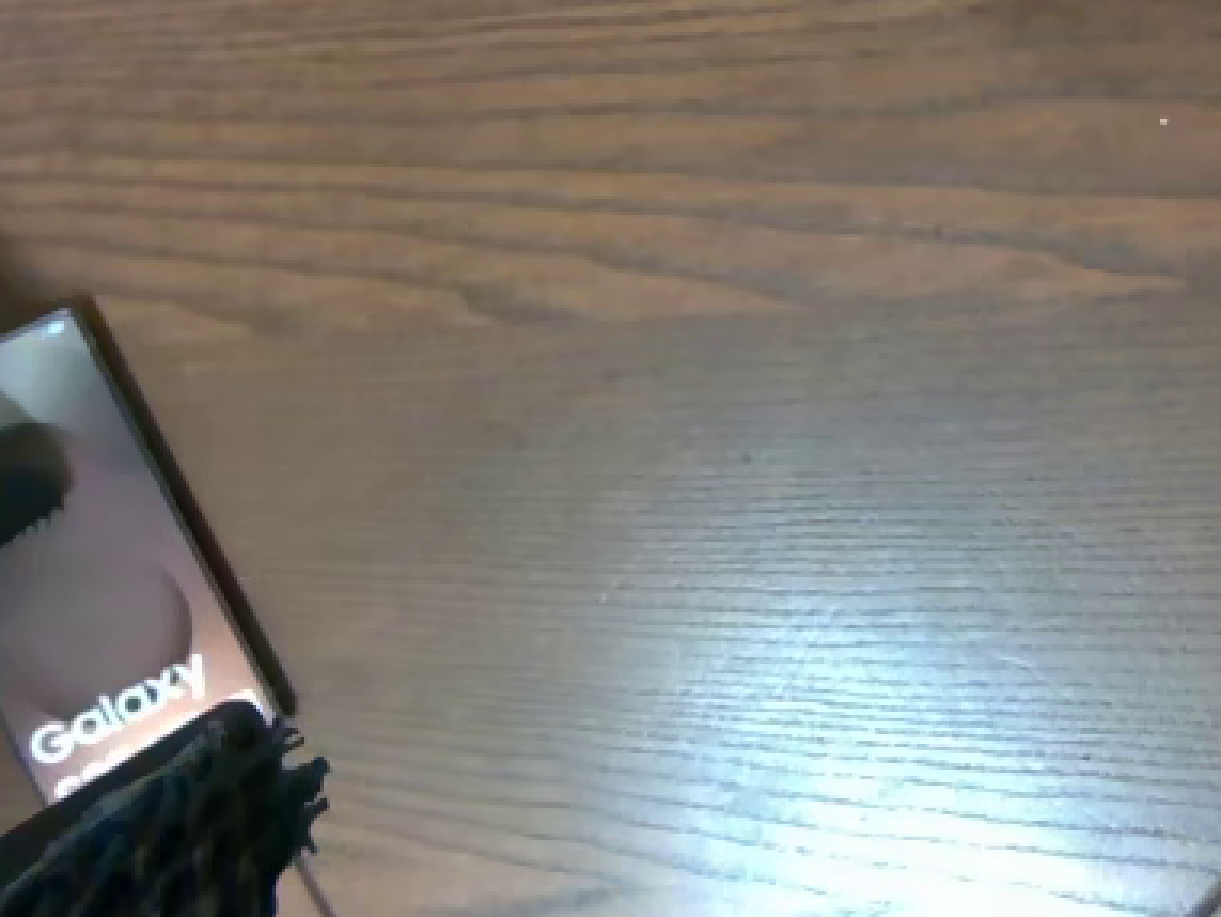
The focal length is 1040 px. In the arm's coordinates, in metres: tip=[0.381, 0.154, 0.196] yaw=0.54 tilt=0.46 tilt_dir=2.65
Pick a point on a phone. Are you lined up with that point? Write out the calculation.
Phone: pixel (104, 620)
Spot straight below the gripper: (946, 480)
Gap right in the picture ~ -0.286 m
Gap up in the picture ~ -0.059 m
Picture right, in the arm's axes = (cos(yaw), sin(yaw)) = (cos(0.54), sin(0.54)) = (0.858, 0.514)
Picture up, in the arm's axes = (-sin(yaw), cos(yaw)) = (-0.514, 0.858)
Move = gap right * picture right + gap up * picture up = -0.286 * (0.858, 0.514) + (-0.059) * (-0.514, 0.858) = (-0.215, -0.198) m
New position = tip + move = (0.381, 0.154) + (-0.215, -0.198) = (0.166, -0.044) m
Distance to move = sqrt((-0.215)**2 + (-0.198)**2) = 0.292 m
Lined up (within 0.02 m)? 0.292 >= 0.02, so no
